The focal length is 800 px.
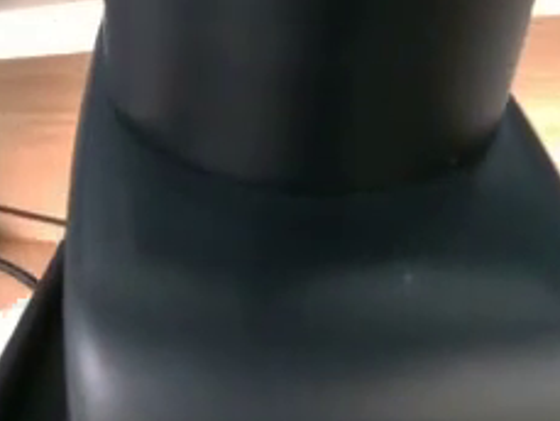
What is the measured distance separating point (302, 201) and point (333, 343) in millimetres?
12

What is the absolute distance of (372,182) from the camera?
0.062 meters

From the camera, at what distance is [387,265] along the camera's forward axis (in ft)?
0.186

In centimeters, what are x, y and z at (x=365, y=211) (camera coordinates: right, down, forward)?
(0.6, 0.0, 6.1)

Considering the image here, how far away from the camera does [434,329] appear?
0.055 meters

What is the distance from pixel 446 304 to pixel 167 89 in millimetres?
26

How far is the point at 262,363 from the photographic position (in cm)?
5.3

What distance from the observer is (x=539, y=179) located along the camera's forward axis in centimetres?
6.6

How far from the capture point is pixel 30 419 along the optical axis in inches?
3.23

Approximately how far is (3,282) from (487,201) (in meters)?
0.463

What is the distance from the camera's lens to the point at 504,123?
2.81 inches

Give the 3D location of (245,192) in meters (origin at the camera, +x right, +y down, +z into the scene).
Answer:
(-0.003, -0.001, 0.062)

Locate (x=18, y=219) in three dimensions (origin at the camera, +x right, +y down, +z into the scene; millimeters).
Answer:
(-171, 6, 514)

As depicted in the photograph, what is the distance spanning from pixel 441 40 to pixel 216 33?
16 mm

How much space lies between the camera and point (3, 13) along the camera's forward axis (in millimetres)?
317

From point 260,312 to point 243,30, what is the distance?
0.064 feet

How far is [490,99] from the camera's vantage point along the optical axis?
6.5cm
